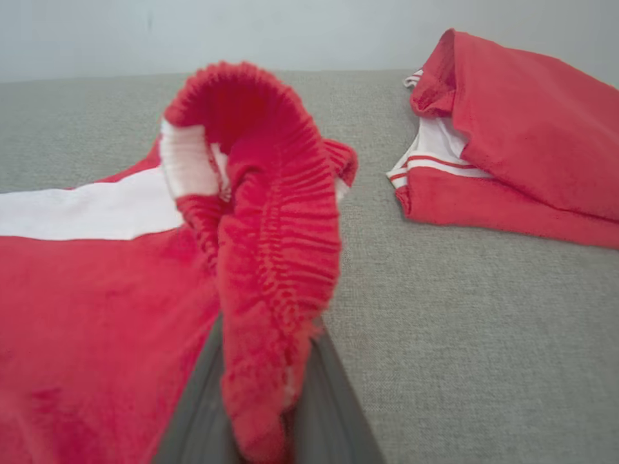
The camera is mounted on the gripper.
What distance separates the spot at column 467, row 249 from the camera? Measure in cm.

~19.1 cm

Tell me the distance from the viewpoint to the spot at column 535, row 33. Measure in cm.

~44.9 cm

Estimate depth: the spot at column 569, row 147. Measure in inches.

~8.0 in

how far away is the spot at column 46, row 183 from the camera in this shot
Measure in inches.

~7.9 in

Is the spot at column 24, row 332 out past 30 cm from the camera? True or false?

false

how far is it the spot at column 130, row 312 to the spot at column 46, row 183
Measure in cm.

~13.3 cm

